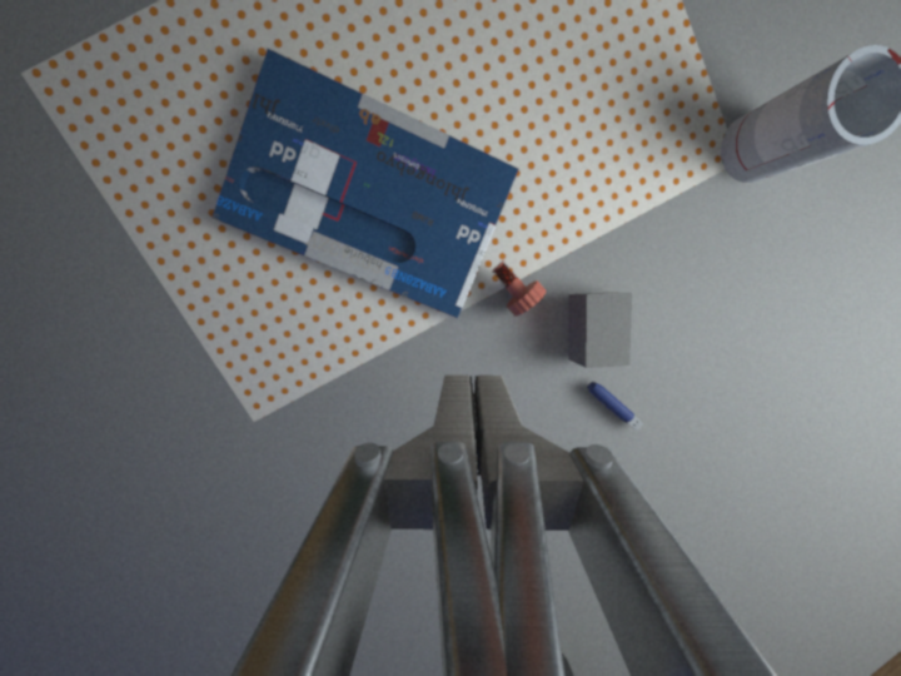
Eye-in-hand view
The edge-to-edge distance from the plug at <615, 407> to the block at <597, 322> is 1.7 centimeters.
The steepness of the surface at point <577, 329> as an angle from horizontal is 90 deg.
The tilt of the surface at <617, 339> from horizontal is 0 deg.
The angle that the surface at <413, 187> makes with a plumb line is 90 deg.
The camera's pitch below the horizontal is 81 deg.
